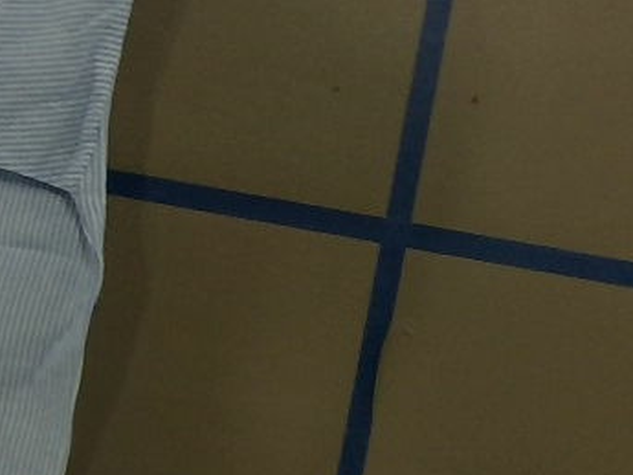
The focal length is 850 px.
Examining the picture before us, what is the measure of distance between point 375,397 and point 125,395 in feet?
0.314

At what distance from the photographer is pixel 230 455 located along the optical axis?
324 mm

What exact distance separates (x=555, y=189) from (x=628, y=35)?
0.067 meters

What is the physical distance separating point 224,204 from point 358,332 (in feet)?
0.235

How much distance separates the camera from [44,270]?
321 millimetres

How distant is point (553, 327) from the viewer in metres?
0.335

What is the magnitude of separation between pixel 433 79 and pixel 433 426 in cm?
13.4

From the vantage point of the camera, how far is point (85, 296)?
0.317 m

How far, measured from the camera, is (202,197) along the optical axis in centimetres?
32.7

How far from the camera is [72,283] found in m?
0.323

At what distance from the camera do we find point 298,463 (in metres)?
0.326

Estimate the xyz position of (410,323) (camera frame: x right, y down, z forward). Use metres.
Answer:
(0.036, 0.033, 0.331)

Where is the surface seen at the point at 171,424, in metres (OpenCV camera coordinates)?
(-0.056, 0.072, 0.323)

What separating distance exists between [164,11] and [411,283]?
0.470ft

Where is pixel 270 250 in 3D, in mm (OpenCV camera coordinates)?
(-18, 5, 328)

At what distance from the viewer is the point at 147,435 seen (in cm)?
32.2

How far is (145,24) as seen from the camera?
32.8 cm

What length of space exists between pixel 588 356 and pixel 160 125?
188mm
